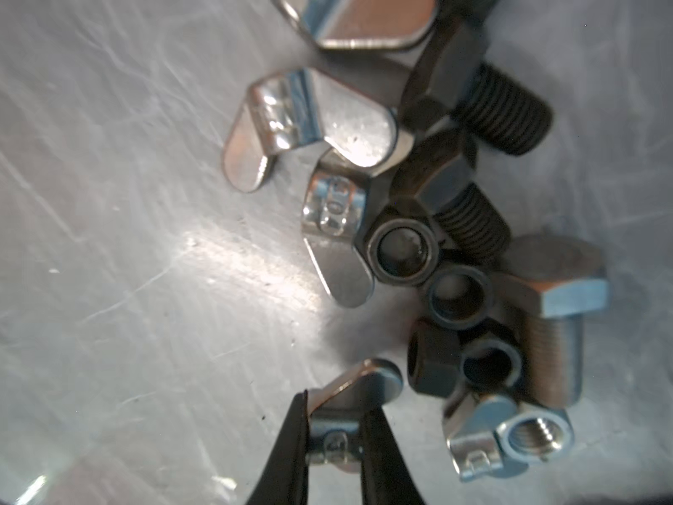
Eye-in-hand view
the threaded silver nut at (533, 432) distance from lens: 10.1 cm
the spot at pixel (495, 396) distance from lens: 9.1 cm
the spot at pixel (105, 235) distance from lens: 11.1 cm
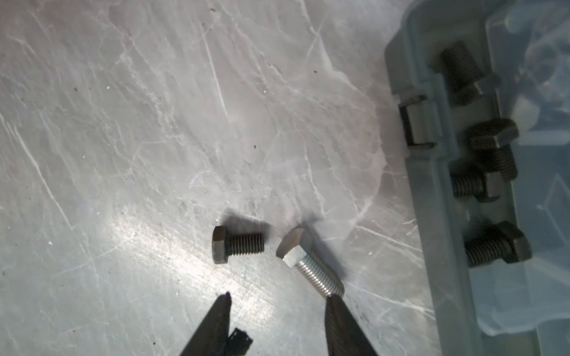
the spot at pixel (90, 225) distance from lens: 18.9 cm
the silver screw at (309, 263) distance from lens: 16.5 cm
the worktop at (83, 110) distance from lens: 17.9 cm
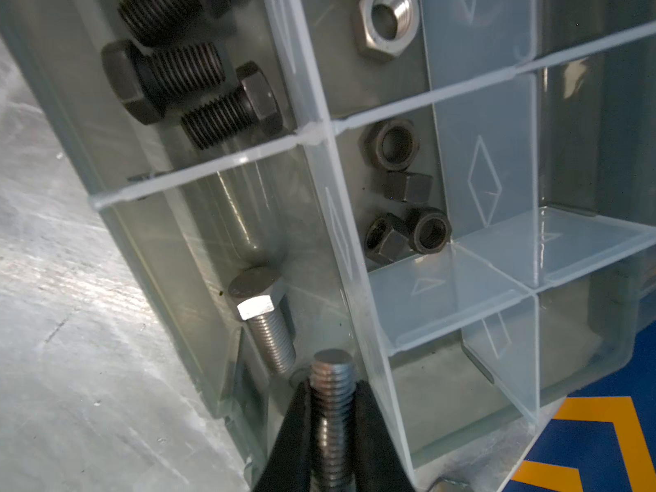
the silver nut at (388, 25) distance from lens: 11.2 cm
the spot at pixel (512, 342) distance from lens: 12.8 cm
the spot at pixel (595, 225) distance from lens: 12.6 cm
